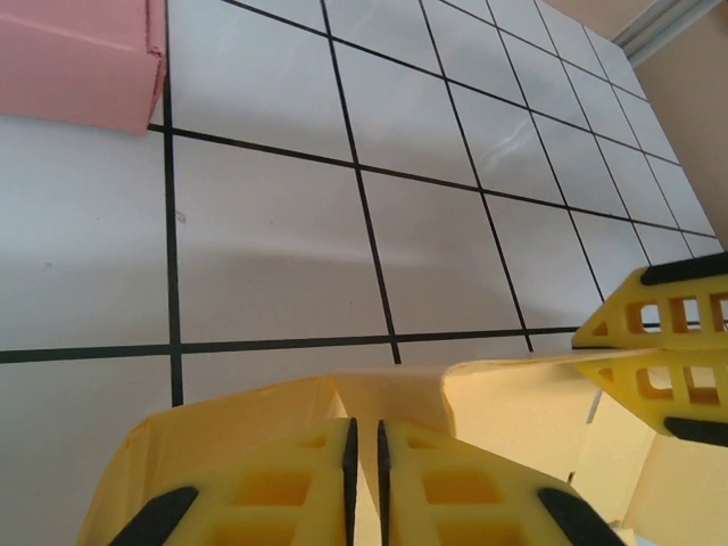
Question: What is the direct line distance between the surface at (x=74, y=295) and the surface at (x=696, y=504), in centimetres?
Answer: 28.1 cm

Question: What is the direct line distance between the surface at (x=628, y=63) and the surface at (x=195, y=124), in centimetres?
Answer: 63.9 cm

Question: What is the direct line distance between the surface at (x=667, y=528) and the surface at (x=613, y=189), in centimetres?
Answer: 30.3 cm

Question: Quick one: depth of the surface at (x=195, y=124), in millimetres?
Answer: 209 mm

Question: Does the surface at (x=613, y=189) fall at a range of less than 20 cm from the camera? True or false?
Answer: false

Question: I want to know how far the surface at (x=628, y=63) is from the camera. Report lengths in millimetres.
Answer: 611 mm

